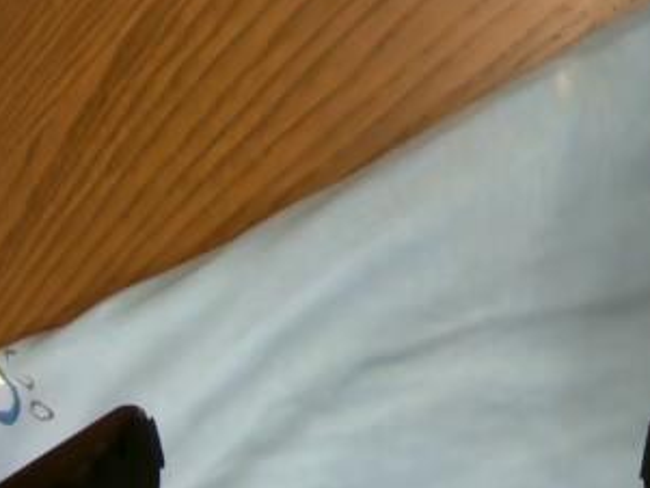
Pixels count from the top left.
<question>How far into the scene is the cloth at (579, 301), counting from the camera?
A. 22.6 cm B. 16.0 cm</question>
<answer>A.</answer>
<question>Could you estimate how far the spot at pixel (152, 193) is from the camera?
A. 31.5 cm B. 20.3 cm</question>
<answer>A.</answer>
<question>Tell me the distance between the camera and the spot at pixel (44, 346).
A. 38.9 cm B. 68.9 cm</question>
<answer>A.</answer>
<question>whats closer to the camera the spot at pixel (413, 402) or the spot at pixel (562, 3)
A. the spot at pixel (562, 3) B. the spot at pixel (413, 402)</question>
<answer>A.</answer>
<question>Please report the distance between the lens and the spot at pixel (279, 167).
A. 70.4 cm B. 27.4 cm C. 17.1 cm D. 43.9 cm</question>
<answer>B.</answer>
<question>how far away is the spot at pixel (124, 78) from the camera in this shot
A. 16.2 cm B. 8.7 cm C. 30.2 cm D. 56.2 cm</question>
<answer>C.</answer>
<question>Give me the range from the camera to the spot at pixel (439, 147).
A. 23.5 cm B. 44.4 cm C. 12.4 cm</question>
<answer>A.</answer>
